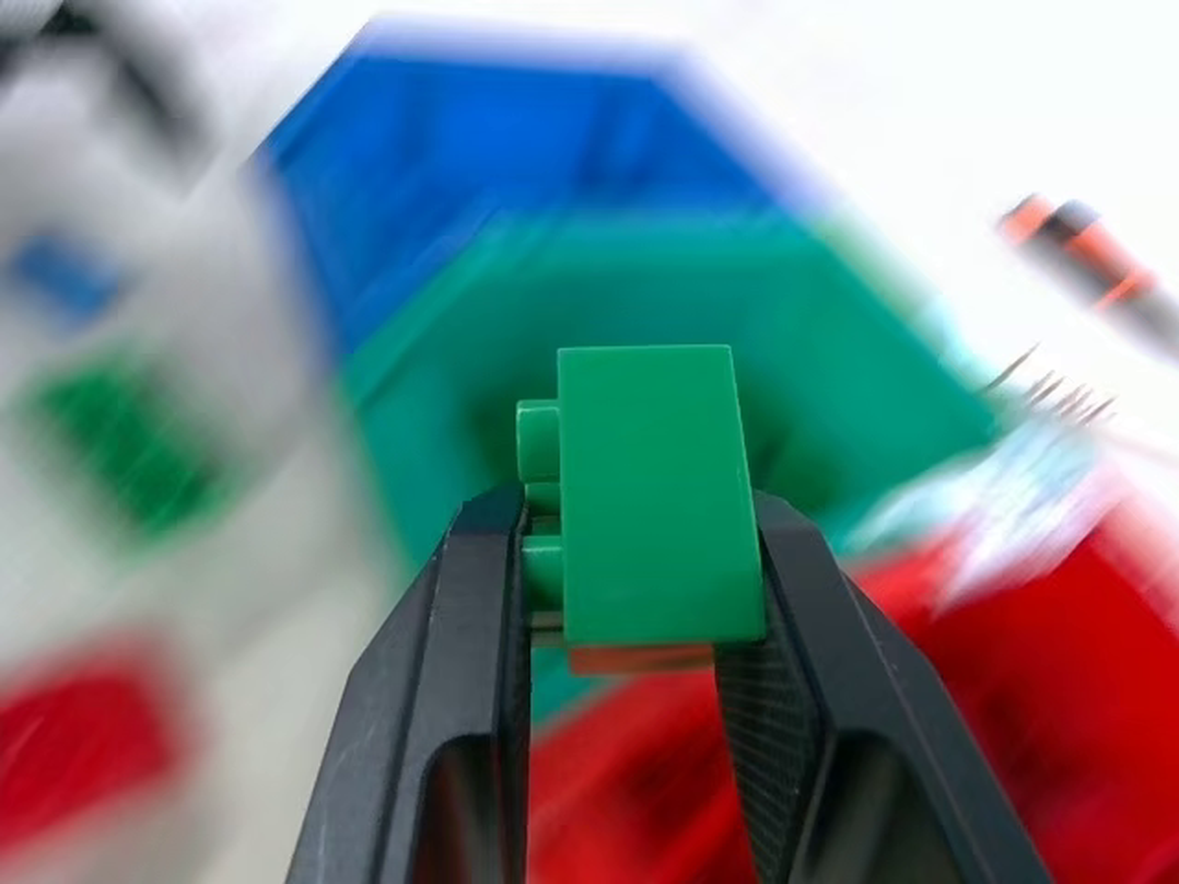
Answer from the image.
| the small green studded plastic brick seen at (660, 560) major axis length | 0.032 m. |
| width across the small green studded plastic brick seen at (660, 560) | 0.019 m. |
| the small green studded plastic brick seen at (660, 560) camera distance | 0.072 m. |
